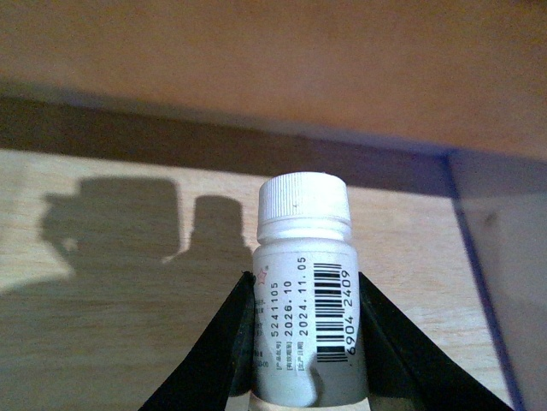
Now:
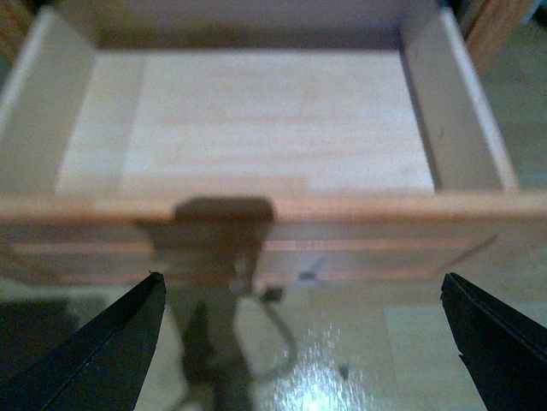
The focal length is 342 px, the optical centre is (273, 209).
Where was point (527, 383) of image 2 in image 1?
on the gripper
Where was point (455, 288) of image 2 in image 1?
on the gripper
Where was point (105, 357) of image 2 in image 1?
on the gripper
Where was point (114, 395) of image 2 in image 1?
on the gripper
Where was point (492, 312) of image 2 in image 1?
on the gripper
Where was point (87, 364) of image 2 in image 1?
on the gripper
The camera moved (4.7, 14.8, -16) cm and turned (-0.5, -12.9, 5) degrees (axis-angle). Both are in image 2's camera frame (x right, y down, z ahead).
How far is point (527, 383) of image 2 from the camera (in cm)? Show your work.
Match in image 1: it moves with the camera, so can't triangulate
Depth by eye ≈ 7.1 cm
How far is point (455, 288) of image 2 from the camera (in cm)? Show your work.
Match in image 1: it moves with the camera, so can't triangulate
Depth by eye ≈ 9.3 cm
